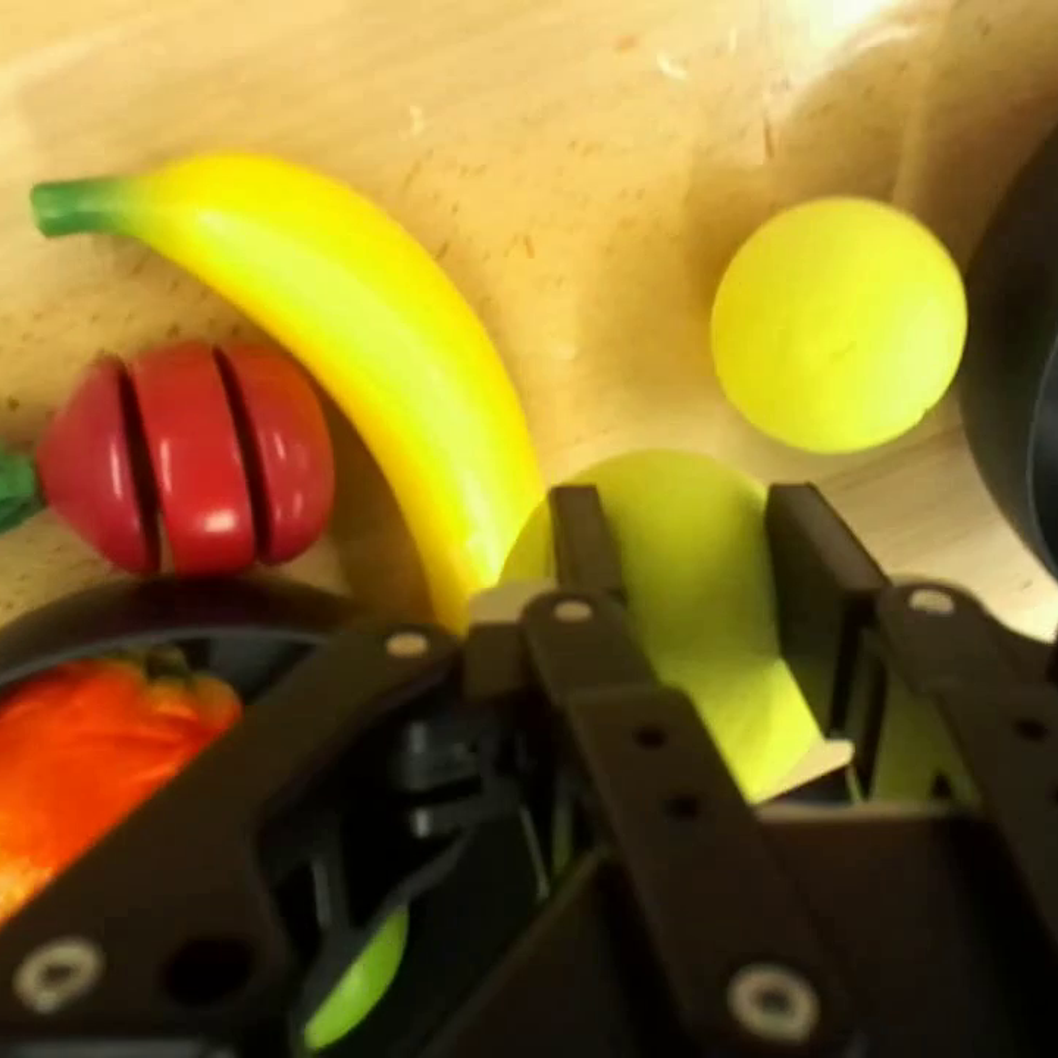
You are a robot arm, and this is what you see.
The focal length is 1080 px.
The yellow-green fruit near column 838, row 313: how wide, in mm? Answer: Looks like 54 millimeters.
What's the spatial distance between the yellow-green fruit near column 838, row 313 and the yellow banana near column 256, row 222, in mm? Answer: Best guess: 119 millimeters.
